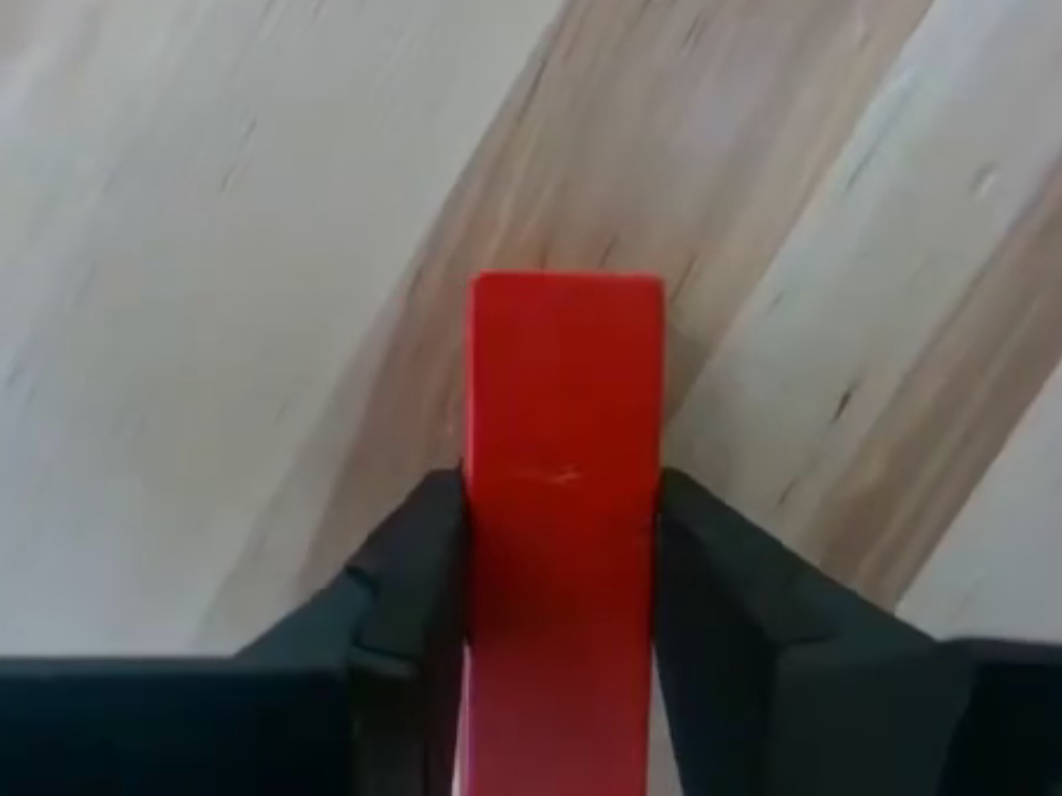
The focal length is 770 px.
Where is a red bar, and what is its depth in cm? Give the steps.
Pixel: (566, 328)
Edge pixels: (472, 533), (651, 537)
Apparent size = √((651 − 472)² + (537 − 533)²) = 179 px
Physical size ≈ 2.2 cm
Depth = focal length × physical size / apparent size = 770 × 2.2 / 179 = 9.5 cm
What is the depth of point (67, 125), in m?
0.10
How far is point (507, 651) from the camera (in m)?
0.09
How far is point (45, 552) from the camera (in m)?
0.11
